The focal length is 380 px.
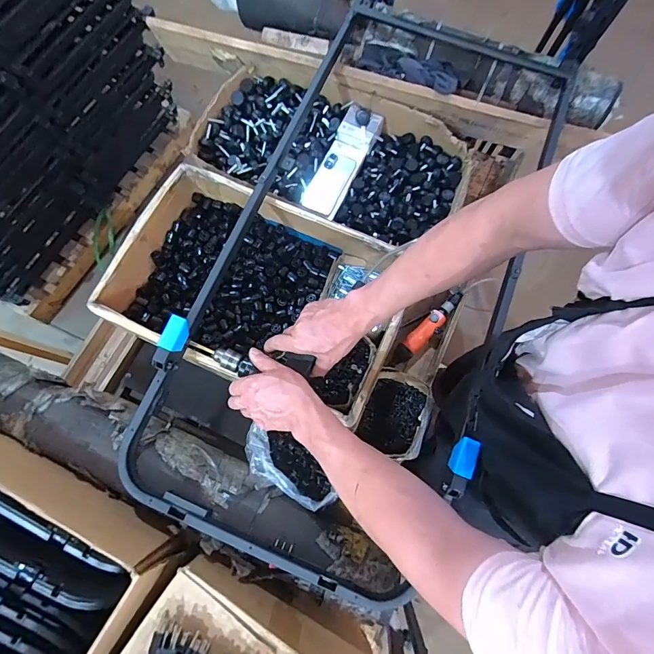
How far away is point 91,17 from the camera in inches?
56.87

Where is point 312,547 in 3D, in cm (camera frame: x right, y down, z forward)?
(-2.3, 34.4, 59.8)

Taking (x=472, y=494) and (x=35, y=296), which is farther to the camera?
(x=35, y=296)

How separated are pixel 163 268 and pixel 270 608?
643 mm

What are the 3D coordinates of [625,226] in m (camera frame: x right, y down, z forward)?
(0.250, -0.084, 0.322)

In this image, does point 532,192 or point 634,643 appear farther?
point 532,192

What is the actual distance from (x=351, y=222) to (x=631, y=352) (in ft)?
2.127

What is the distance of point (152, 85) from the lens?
159.1cm

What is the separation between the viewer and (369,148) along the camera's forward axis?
2.927ft

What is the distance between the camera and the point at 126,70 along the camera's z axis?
1.613 metres

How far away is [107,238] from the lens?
157.5cm

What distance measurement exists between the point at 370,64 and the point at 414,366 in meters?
0.697

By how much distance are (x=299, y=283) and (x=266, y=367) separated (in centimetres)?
28.9

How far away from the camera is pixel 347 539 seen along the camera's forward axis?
0.611 metres

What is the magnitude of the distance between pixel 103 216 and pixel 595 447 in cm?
177.2

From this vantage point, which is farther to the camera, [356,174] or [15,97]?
[15,97]

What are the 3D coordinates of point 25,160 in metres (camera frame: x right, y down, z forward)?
(-1.095, -0.605, 1.397)

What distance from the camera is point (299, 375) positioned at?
57.1cm

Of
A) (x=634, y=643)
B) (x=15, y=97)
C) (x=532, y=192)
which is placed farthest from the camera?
(x=15, y=97)

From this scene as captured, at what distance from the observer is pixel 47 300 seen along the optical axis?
4.995 feet

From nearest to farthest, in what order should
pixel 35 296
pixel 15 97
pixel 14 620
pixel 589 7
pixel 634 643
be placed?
pixel 634 643
pixel 14 620
pixel 589 7
pixel 15 97
pixel 35 296

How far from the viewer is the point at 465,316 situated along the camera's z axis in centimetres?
156.0

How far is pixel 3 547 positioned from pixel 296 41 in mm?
1151
